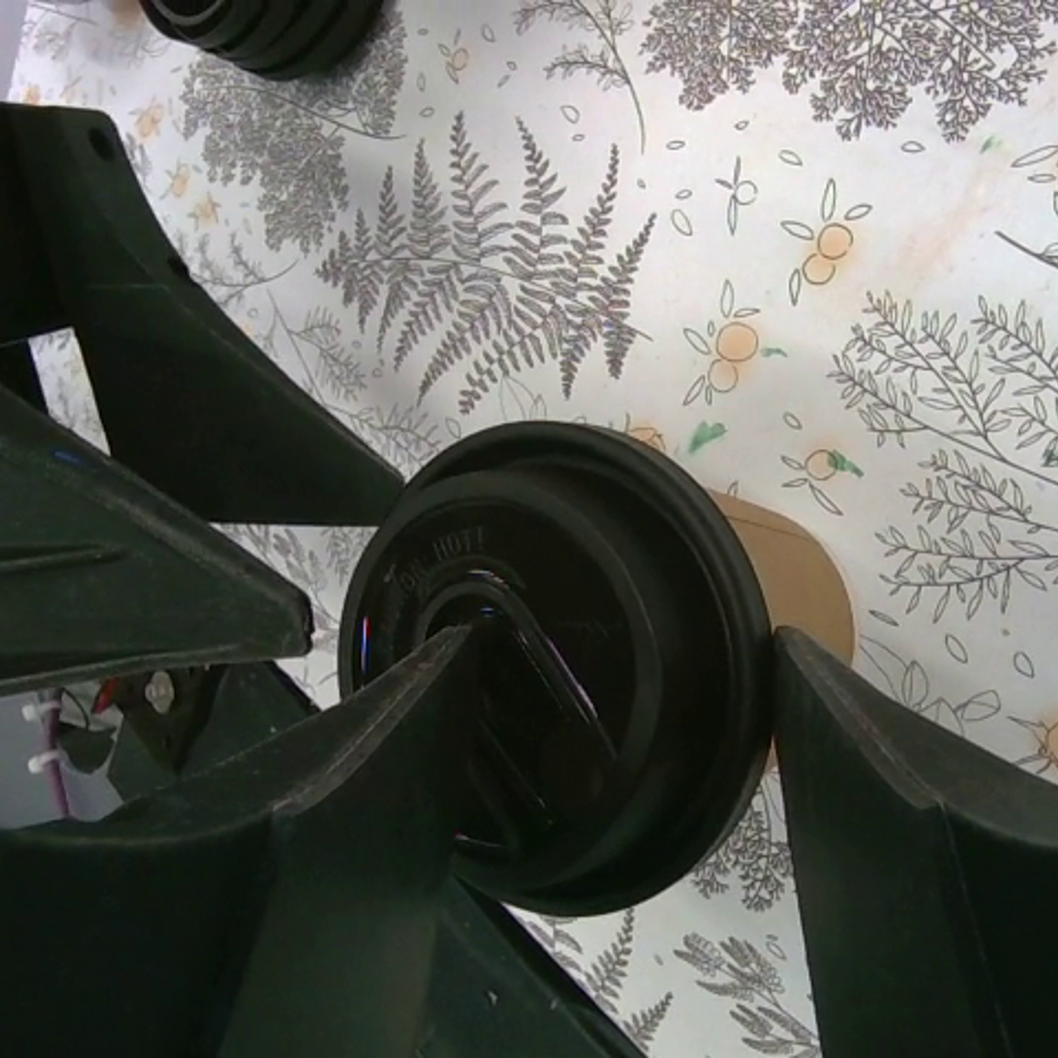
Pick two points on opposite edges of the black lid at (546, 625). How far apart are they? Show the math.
True span ≈ 8.6 cm
Endpoints: (438, 456), (698, 861)
Span in pixels = √((698 - 438)² + (861 - 456)²) = 481 px
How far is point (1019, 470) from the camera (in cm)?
20.2
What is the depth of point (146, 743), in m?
0.409
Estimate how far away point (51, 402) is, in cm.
47.2
